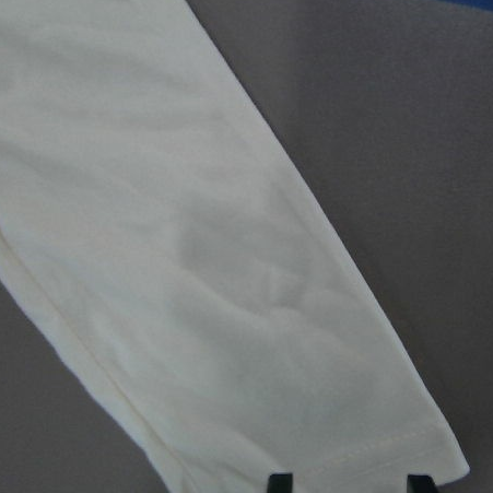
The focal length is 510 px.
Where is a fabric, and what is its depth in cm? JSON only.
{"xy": [138, 206], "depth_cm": 18.8}
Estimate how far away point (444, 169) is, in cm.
17.7
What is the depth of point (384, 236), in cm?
18.0
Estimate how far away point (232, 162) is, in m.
0.18
